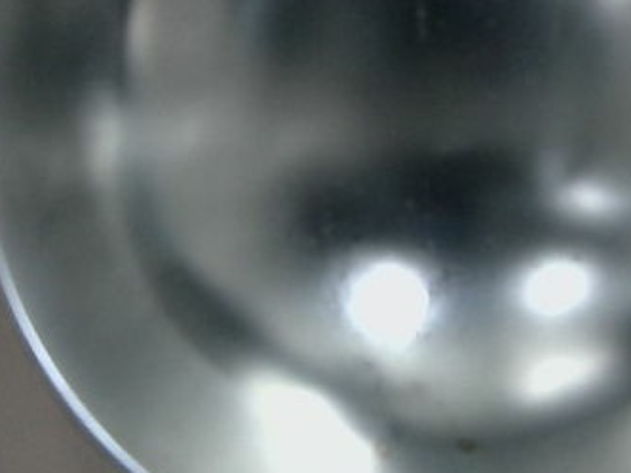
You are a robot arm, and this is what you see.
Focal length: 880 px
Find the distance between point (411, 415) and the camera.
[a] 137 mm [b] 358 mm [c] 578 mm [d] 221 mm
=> a
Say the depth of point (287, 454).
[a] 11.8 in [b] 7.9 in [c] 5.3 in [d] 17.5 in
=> c
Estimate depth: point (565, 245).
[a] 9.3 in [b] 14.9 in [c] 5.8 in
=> c
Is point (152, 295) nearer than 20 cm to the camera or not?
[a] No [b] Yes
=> b
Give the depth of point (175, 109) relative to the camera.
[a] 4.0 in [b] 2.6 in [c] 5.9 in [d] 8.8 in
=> c
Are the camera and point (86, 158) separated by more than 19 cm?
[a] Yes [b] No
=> b
